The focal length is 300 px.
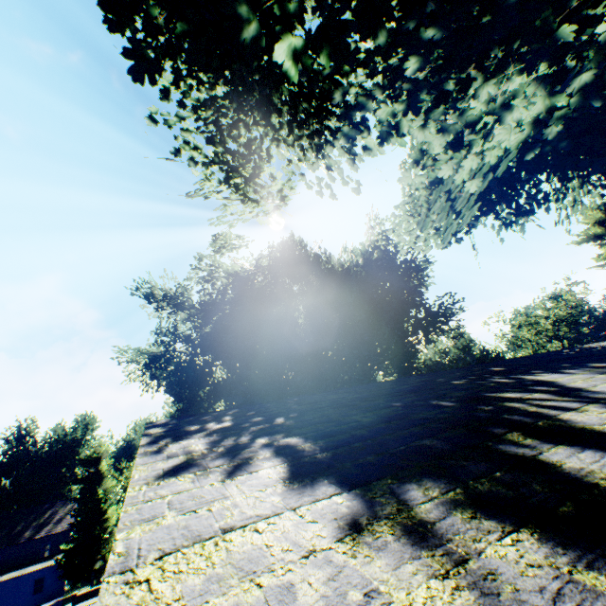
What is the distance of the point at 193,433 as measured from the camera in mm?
3977

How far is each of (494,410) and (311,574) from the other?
2.75m

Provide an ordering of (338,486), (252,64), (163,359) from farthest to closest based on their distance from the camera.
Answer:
(163,359), (252,64), (338,486)

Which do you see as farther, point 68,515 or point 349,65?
point 68,515

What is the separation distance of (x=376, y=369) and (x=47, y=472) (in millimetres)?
61014

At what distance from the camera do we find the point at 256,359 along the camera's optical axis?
2367 cm

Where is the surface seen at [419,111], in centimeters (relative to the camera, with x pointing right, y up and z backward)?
(174, 285, -451)

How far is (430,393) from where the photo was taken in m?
4.76

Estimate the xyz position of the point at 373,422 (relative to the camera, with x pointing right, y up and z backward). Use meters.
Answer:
(0.74, -1.25, -3.17)

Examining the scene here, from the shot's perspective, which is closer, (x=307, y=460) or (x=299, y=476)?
(x=299, y=476)

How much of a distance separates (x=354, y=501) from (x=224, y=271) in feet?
83.3

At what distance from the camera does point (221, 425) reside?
430cm

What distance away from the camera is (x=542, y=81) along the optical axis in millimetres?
3791

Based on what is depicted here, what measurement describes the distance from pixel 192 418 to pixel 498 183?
11007 mm

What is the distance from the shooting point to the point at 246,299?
72.7 ft

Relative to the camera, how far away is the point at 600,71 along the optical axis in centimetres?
360

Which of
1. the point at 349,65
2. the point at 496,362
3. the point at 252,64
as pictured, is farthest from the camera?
the point at 496,362

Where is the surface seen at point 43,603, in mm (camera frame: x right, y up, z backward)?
(-29970, -34665, -34938)

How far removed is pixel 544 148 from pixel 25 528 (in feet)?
219

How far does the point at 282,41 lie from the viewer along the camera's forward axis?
3703mm

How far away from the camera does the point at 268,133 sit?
9031 mm

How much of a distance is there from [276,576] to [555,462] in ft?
5.08

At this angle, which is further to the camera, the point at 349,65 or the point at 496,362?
the point at 496,362
